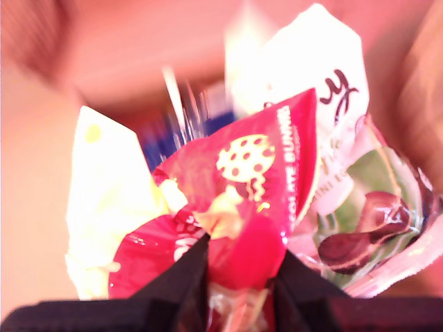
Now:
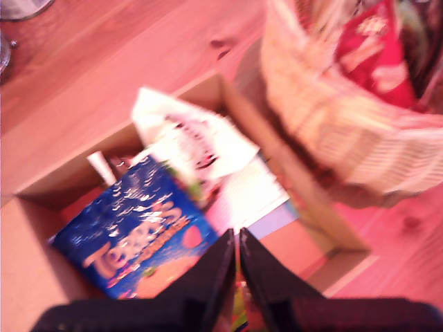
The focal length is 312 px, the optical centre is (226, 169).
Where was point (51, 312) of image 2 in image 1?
on the gripper
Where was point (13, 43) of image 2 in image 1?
out of view
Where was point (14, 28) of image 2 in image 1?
out of view
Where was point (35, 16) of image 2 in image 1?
out of view
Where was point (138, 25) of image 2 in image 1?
out of view
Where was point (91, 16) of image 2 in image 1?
out of view
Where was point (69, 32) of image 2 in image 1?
out of view
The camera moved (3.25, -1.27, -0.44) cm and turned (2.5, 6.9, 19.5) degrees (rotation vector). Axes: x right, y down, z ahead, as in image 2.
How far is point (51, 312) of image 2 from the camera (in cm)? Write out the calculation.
In image 1: it moves with the camera, so can't triangulate
Estimated depth ~ 5.6 cm
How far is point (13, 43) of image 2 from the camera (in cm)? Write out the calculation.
In image 1: out of view, so can't triangulate
Estimated depth ~ 37.2 cm
